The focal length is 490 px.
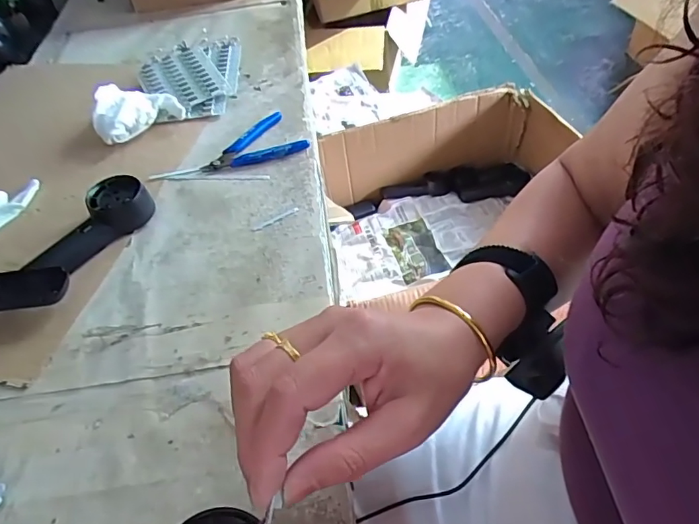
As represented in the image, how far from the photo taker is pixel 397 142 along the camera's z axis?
983 millimetres

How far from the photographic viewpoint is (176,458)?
1.144ft

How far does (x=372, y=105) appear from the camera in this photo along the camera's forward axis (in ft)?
4.12

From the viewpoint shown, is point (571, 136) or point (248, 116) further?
point (571, 136)

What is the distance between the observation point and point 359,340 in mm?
222

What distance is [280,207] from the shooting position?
512 mm

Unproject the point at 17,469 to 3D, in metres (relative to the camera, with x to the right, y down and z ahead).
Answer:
(-0.241, 0.151, 0.355)

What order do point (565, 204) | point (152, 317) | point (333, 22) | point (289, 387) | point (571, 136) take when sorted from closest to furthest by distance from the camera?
point (289, 387), point (565, 204), point (152, 317), point (571, 136), point (333, 22)

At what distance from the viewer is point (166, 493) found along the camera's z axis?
0.33 meters

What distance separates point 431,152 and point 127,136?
2.033ft

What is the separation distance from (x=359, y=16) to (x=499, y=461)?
1.79m

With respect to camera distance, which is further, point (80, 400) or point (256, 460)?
point (80, 400)

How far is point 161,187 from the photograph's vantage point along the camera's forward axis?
55.7 centimetres

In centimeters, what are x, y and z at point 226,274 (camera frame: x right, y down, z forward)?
(-11.5, 1.2, 45.8)

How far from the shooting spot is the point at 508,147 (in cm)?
103.5

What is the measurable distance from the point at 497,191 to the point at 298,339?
859mm

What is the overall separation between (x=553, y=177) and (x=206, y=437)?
1.073 feet

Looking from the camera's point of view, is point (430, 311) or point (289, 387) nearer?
point (289, 387)

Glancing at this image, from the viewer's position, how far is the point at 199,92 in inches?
25.65

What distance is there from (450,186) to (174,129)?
621 mm

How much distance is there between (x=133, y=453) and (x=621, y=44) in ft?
7.18

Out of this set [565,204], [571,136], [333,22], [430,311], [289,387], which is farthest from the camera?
[333,22]

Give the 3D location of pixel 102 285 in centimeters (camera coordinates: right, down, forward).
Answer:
(-23.8, 2.3, 47.0)
